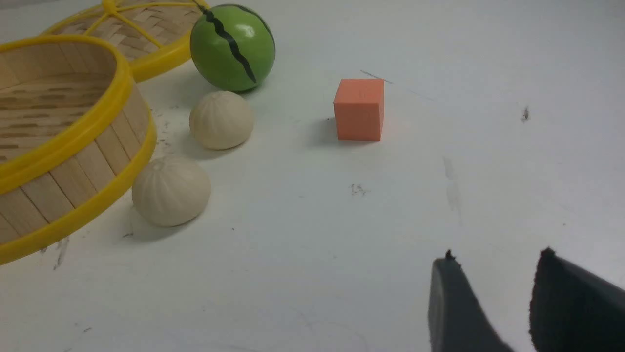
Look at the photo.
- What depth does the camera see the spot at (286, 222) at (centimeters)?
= 30.2
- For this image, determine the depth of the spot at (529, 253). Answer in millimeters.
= 262
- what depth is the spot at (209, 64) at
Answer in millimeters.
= 386
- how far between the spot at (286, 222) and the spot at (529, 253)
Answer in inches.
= 6.0
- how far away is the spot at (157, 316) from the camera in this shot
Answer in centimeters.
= 26.2
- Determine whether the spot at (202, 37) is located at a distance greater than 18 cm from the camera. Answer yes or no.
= yes
